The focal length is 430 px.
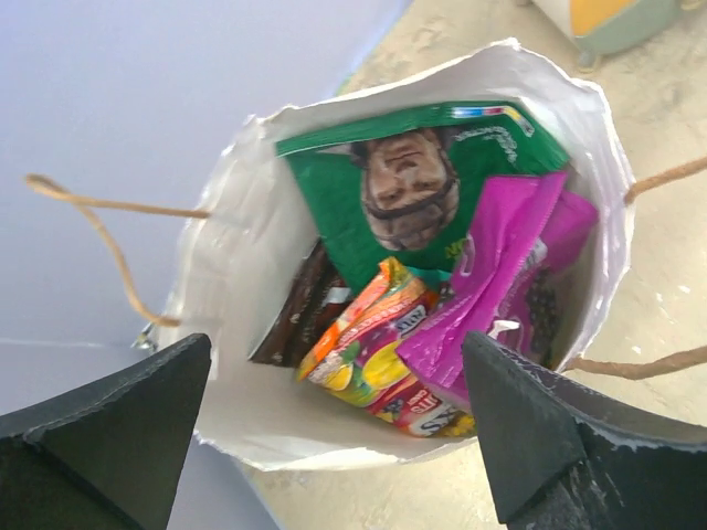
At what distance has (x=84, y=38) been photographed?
38.2cm

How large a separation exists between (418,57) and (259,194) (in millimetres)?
382

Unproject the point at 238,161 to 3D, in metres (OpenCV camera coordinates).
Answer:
(-0.076, -0.067, 0.269)

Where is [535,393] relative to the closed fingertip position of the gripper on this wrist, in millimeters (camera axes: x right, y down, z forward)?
(45, 1, -58)

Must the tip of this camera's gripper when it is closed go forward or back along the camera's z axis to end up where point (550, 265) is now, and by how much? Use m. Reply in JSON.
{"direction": "forward", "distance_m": 0.077}

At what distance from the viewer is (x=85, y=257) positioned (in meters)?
0.519

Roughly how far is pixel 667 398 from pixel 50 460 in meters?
0.470

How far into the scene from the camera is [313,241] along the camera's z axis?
0.344m

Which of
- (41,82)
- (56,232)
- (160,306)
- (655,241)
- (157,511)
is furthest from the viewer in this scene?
(160,306)

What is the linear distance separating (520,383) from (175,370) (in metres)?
0.090

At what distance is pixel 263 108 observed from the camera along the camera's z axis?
1.835 feet

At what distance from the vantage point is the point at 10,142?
0.393 meters

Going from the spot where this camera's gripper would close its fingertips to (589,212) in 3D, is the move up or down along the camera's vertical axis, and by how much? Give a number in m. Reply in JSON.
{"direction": "up", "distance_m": 0.053}

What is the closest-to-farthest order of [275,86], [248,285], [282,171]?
1. [282,171]
2. [248,285]
3. [275,86]

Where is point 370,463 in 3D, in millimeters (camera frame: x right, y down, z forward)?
(5, 91, 201)

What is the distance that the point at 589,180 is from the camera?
21.1cm

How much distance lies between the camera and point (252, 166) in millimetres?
278

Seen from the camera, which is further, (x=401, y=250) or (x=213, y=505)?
(x=213, y=505)

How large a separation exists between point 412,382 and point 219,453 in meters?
0.367

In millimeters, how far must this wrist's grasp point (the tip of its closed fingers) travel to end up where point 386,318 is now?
178

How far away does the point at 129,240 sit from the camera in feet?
1.791

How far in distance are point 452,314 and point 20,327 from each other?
1.792 feet

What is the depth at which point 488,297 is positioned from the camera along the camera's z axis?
21.3cm

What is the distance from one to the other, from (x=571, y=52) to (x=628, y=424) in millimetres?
539

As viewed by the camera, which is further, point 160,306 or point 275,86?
point 160,306

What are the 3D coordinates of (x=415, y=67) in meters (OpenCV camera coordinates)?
(0.075, -0.265, 0.563)

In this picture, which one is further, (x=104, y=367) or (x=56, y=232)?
(x=104, y=367)
